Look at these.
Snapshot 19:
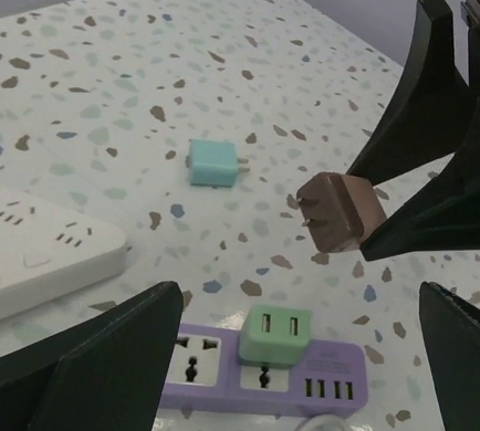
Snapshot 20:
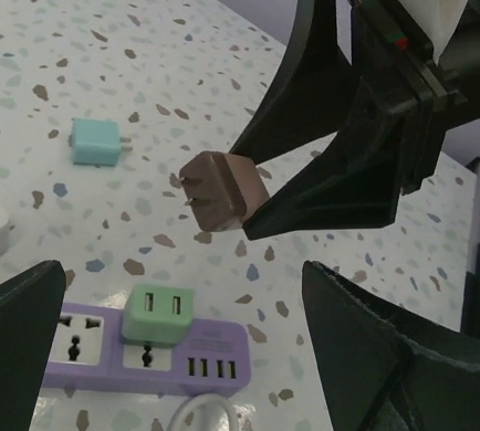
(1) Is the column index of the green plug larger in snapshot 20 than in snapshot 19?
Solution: No.
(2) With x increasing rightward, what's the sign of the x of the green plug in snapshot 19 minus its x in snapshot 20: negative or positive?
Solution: Positive.
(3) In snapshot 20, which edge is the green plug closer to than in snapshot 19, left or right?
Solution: Left.
